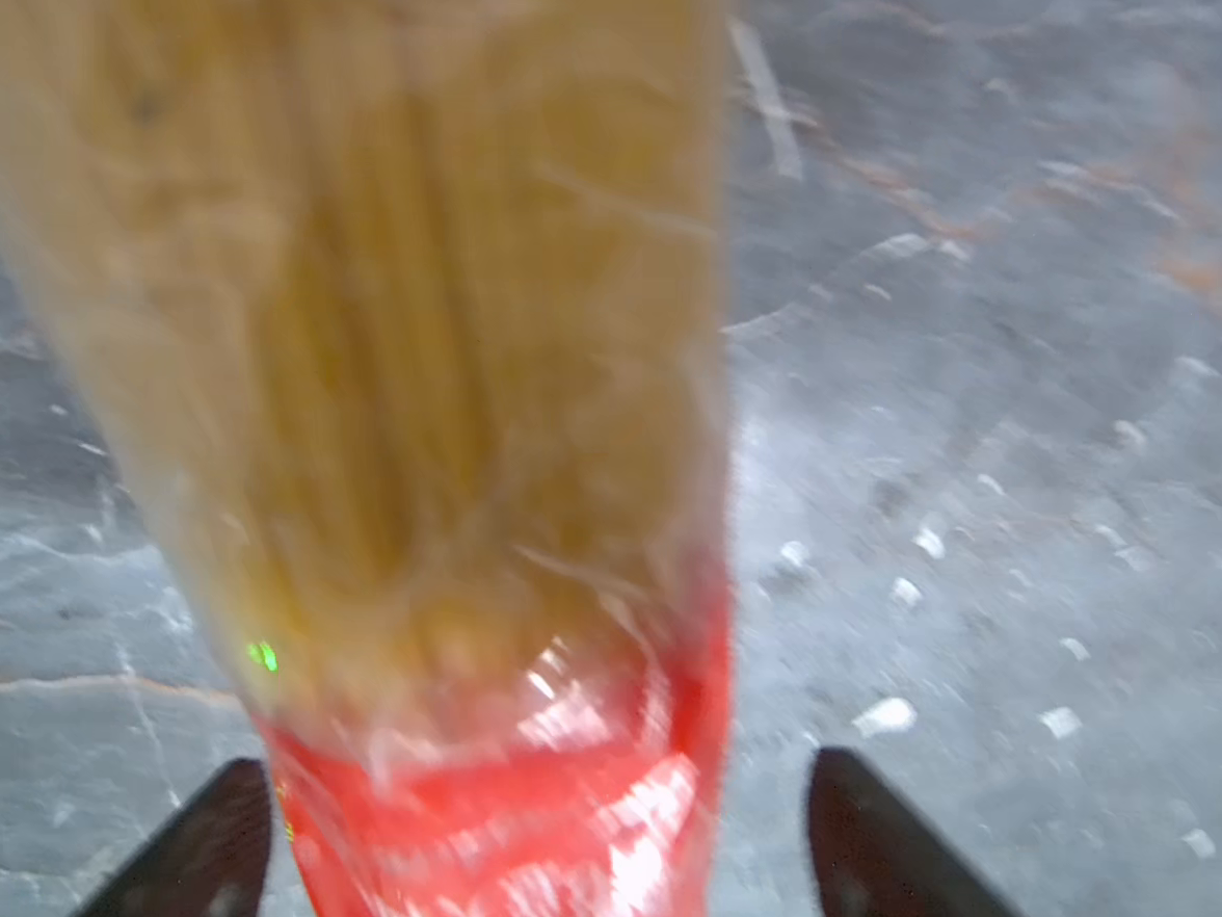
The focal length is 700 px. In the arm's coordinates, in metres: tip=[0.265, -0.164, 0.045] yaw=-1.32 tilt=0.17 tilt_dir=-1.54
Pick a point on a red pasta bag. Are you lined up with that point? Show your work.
Red pasta bag: pixel (495, 869)
Going straight down, the gripper lands at: (536, 809)
Gap right in the image ≈ -0.006 m
Gap up in the image ≈ -0.004 m
Image right, in the arm's axes = (cos(yaw), sin(yaw)) = (cos(-1.32), sin(-1.32)) = (0.248, -0.969)
Image up, in the arm's axes = (-sin(yaw), cos(yaw)) = (0.969, 0.248)
Move = gap right × image right + gap up × image up = -0.006 × (0.248, -0.969) + (-0.004) × (0.969, 0.248) = (-0.005, 0.005) m
Goal = tip + move = (0.265, -0.164) + (-0.005, 0.005) = (0.260, -0.159) m
Distance to move = √((-0.005)² + 0.005²) = 0.007 m
Lined up (within 0.02 m)? 0.007 < 0.02, so yes
